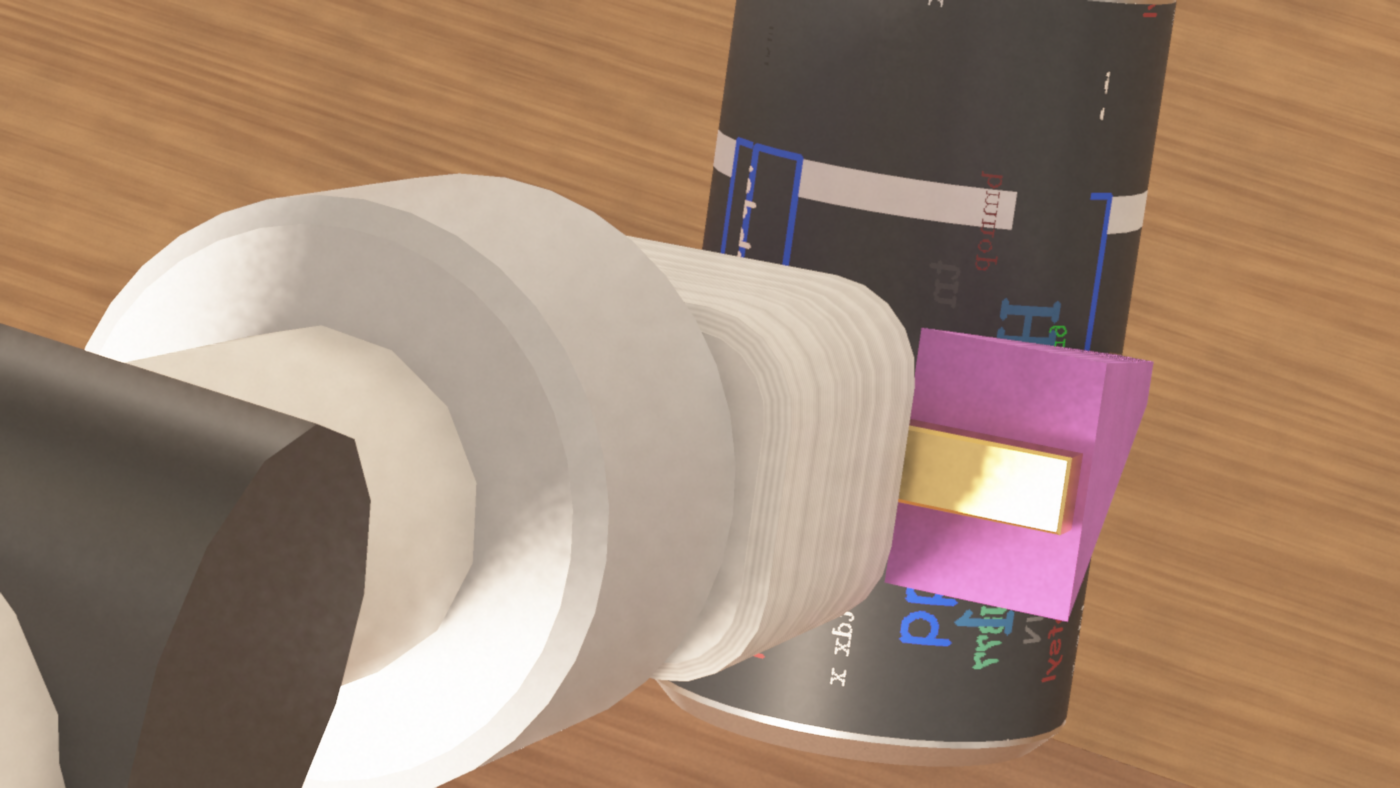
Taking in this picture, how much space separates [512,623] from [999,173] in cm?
18.2

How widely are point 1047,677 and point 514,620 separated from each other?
0.202 meters

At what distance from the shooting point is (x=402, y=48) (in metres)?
2.223

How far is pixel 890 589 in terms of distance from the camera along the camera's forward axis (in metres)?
0.657

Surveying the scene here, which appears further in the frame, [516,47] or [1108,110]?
[516,47]

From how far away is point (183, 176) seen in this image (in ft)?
7.068

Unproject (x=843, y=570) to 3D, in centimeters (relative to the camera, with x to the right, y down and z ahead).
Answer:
(1.8, 2.2, 55.2)

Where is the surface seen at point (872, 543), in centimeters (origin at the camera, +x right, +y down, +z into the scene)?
(2.2, 1.9, 56.1)

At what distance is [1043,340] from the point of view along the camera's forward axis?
0.656 m

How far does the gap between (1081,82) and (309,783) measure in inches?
7.94

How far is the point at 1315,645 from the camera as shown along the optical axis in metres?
1.954

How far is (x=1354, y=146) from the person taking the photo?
7.166 feet

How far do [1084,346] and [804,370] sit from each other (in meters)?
0.141

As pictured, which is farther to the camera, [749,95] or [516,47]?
[516,47]

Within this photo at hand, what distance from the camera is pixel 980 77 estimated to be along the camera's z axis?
64.4cm

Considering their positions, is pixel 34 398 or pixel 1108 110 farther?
pixel 1108 110

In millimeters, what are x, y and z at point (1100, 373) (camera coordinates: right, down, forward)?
(51, -3, 564)

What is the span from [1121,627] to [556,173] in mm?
387

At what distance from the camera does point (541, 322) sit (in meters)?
0.484

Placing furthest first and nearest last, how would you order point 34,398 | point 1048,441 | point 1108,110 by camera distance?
point 1108,110
point 1048,441
point 34,398

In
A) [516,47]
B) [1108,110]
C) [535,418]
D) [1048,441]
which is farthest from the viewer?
[516,47]

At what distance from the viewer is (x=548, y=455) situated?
48.3cm
